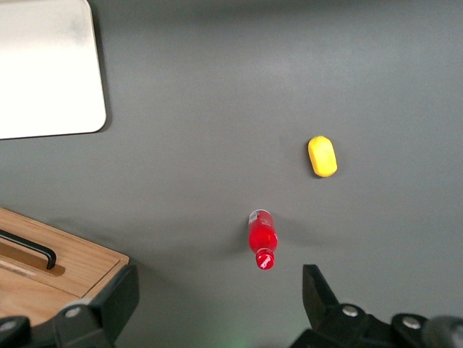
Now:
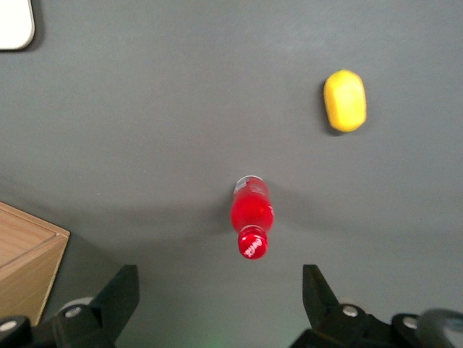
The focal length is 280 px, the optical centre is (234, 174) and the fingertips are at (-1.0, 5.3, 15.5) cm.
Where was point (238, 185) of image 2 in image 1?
[251, 217]
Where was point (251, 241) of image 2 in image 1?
[264, 258]
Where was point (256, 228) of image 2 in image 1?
[266, 250]
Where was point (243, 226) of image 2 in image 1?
[258, 249]
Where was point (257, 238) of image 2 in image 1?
[268, 256]
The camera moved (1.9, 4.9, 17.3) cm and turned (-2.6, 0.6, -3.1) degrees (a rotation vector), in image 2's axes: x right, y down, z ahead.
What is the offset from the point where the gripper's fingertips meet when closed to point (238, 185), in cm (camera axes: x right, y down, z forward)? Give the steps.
In image 1: (251, 217)
Lens distortion: small
Corrected for the turn = (251, 217) rotated by (2.6, -0.6, 3.1) degrees = (246, 205)
Shift in y = 205 − 185 = 20 px
Pixels from centre = 205 − 174 = 31 px
Depth = (focal length × move down − pixels from centre × move ahead) / shift = (280 × 4.9 − 31 × 17.3) / 20 = (1372 − 536.3) / 20 = 835.7 / 20 = 41.8 cm
Right of the camera = (x − centre x) × depth / focal length = (238 − 234) × 41.8 / 280 = 0.6 cm
Down from the camera = (y − centre y) × depth / focal length = (185 − 174) × 41.8 / 280 = 1.6 cm
From the fingertips = (right, down, depth) − fingertips = (0.6, 1.6, 41.8) − (-1.0, 5.3, 15.5) = (1.6, -3.7, 26.3) cm
Between the fingers? no
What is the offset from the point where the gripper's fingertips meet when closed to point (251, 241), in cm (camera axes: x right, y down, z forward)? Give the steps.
In image 1: (264, 258)
Lens distortion: small
Corrected for the turn = (264, 258) rotated by (2.6, -0.6, 3.1) degrees = (256, 246)
Shift in x = 256 − 251 = 5 px, too small to triangulate
Depth by eye ≈ 25.3 cm
Right of the camera = (x − centre x) × depth / focal length = (251 − 234) × 25.3 / 280 = 1.5 cm
Down from the camera = (y − centre y) × depth / focal length = (241 − 174) × 25.3 / 280 = 6.1 cm
From the fingertips = (right, down, depth) − fingertips = (1.5, 6.1, 25.3) − (-1.0, 5.3, 15.5) = (2.5, 0.8, 9.8) cm
Between the fingers? no
